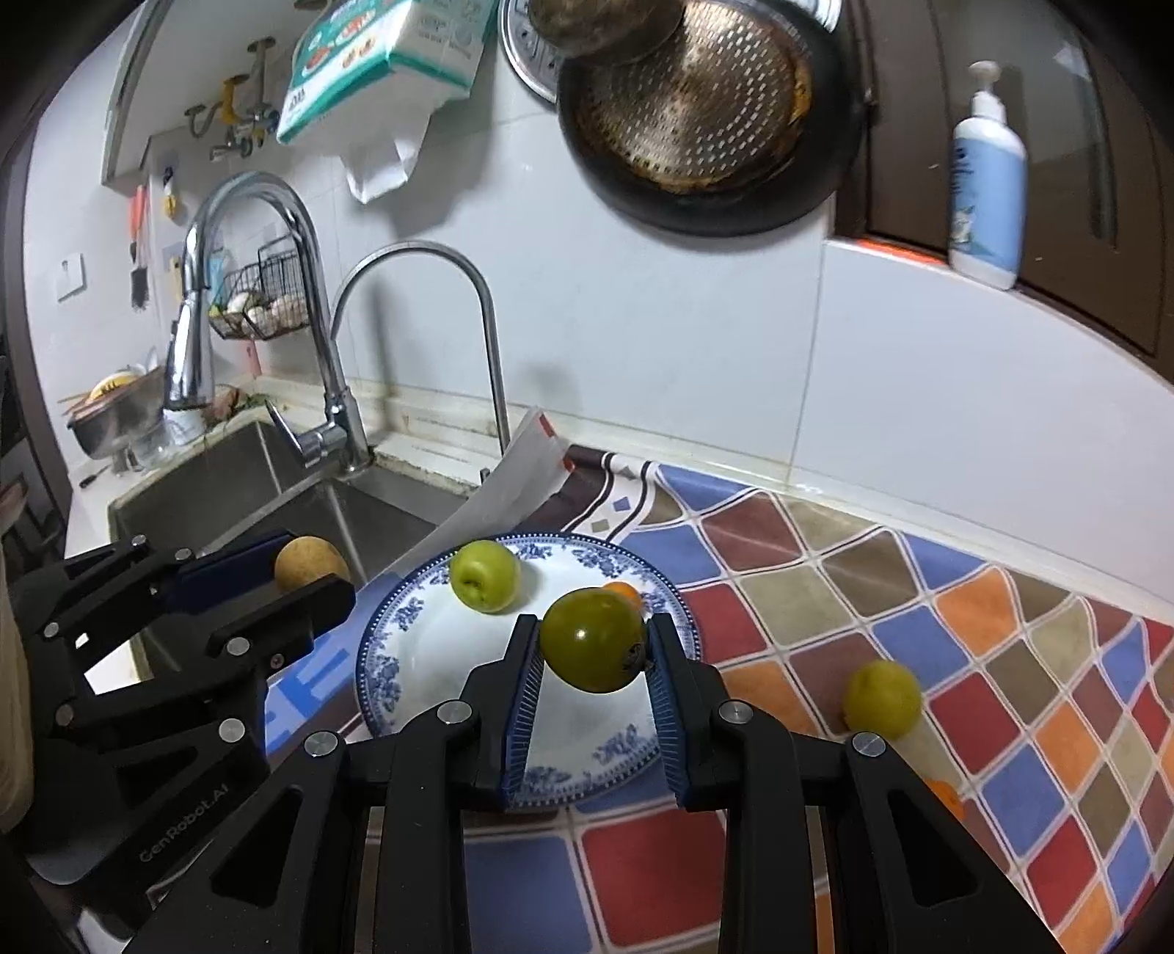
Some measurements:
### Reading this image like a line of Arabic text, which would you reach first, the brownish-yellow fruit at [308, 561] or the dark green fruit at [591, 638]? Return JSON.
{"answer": "the dark green fruit"}

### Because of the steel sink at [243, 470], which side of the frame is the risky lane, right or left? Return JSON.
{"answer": "left"}

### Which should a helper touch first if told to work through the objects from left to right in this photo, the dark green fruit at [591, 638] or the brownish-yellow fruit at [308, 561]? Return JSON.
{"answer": "the brownish-yellow fruit"}

